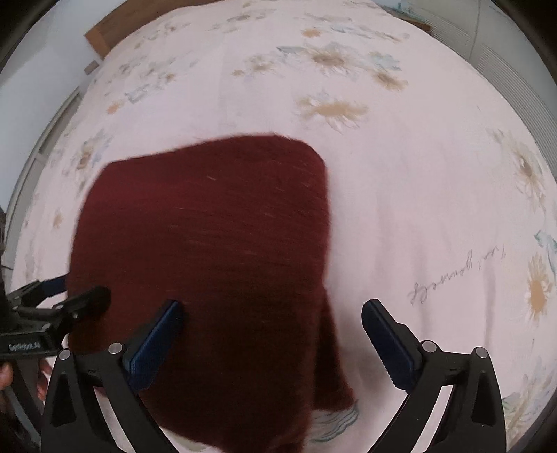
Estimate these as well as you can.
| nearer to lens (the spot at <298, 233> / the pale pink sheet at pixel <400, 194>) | the spot at <298, 233> |
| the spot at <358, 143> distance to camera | 189 millimetres |
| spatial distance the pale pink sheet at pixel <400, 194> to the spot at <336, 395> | 167 millimetres |
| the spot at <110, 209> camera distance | 149 millimetres |
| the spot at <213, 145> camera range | 157 millimetres |
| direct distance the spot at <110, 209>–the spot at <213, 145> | 109 millimetres |
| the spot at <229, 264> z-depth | 123 millimetres |
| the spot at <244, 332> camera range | 109 millimetres |
